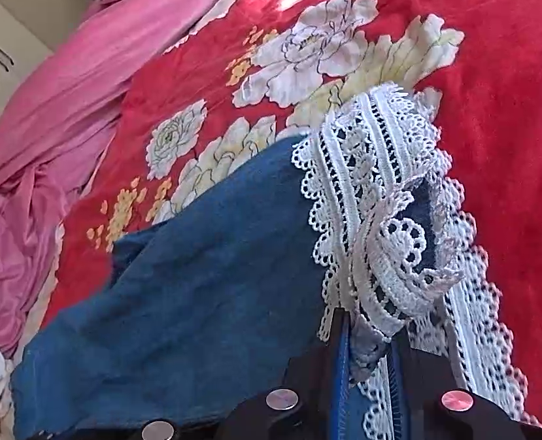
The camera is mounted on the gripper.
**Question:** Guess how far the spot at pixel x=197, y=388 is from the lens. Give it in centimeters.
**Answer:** 21.9 cm.

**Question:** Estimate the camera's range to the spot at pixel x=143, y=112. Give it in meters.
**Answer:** 0.692 m.

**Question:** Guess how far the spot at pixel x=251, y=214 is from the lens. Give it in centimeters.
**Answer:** 21.8 cm.

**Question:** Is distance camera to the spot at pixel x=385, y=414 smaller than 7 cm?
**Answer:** Nope.

